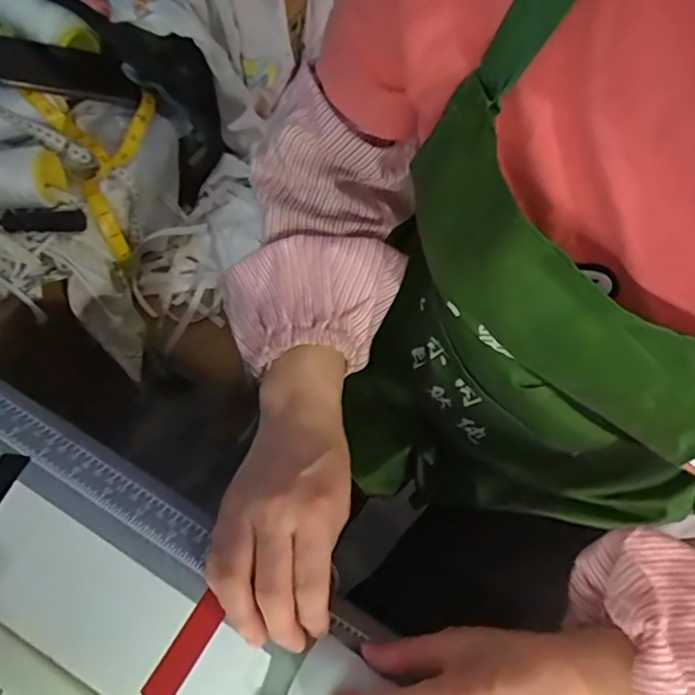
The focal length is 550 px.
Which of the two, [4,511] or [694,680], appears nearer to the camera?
[694,680]

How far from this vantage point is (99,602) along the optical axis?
1.059 ft

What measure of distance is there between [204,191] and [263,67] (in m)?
0.185

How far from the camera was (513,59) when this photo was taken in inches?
8.79

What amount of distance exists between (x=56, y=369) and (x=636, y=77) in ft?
2.280

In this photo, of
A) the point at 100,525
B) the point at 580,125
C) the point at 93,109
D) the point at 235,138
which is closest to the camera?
the point at 580,125

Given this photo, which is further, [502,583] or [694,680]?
[502,583]

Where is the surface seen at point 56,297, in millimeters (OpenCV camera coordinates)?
(-317, -55, 602)

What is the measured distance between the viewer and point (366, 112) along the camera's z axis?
341 mm

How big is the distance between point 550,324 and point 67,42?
26.49 inches

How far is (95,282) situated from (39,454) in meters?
0.292

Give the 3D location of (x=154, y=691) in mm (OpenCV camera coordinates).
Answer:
(-106, 190, 307)

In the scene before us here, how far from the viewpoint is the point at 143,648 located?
0.314 m

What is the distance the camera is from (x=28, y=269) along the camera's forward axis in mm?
581

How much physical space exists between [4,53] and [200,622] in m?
0.629

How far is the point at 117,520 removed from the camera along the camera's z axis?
339 millimetres

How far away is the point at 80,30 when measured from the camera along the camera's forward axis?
63.3 cm

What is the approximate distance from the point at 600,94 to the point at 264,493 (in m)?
0.252

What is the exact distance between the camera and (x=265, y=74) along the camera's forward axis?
732mm

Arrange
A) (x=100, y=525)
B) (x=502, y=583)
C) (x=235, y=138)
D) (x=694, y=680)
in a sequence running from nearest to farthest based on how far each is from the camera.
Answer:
(x=694, y=680) → (x=100, y=525) → (x=502, y=583) → (x=235, y=138)

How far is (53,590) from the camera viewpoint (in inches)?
12.78

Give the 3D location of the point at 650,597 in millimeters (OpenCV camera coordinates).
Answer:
(150, 124, 274)

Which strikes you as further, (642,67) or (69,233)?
(69,233)
